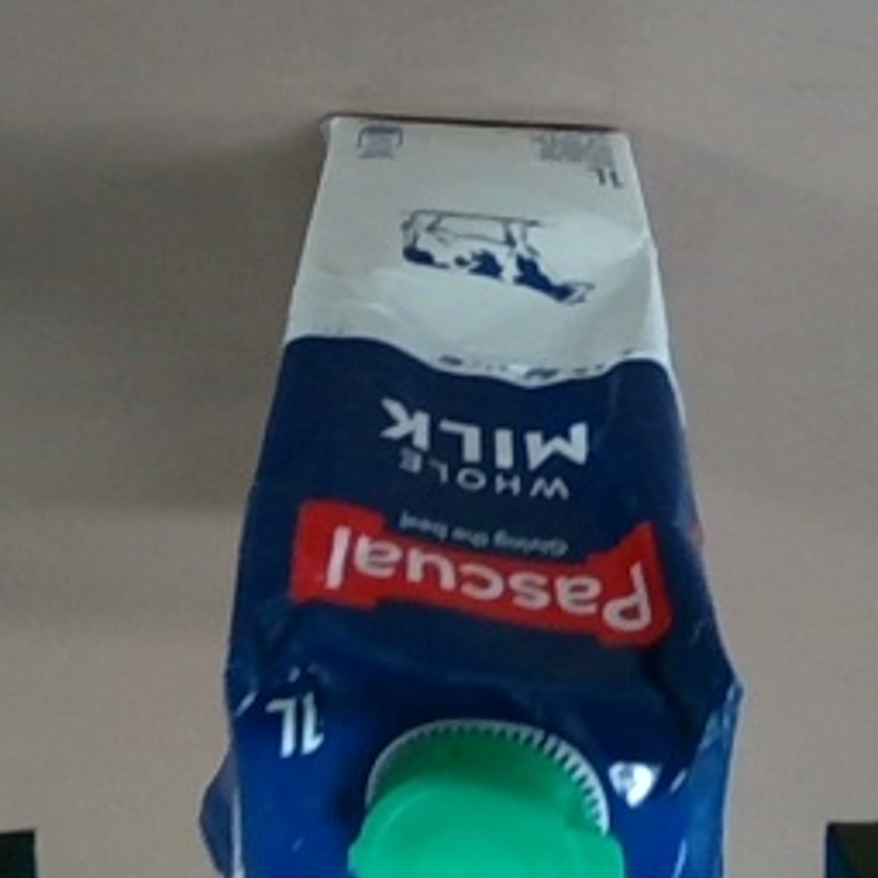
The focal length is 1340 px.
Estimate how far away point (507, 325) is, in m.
0.246
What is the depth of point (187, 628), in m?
0.398
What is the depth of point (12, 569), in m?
0.384
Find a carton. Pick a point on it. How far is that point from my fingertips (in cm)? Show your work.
Where the fingertips would meet: pixel (433, 848), depth: about 16.4 cm
Carton: pixel (469, 635), depth: about 17.7 cm
Ahead = object depth - fingertip depth = 17.7 - 16.4 = 1.3 cm
Right of the fingertips: about 0.4 cm
Down from the fingertips: about -2.4 cm
Total distance = sqrt(ahead^2 + right^2 + down^2) = sqrt(1.3^2 + 0.4^2 + (-2.4)^2) = 2.8 cm
